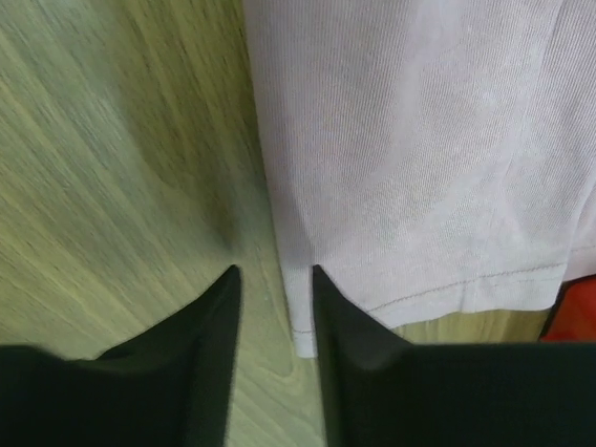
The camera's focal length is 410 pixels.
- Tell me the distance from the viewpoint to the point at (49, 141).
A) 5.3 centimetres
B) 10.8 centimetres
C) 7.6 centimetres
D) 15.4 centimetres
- B
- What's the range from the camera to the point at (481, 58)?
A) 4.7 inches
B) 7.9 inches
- A
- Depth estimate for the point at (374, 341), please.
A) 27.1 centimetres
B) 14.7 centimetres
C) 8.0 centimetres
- C
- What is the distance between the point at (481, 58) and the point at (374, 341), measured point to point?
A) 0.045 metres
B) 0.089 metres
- B
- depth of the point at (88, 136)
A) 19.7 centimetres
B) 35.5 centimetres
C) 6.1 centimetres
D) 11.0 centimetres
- D
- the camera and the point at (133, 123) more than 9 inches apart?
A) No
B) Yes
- A
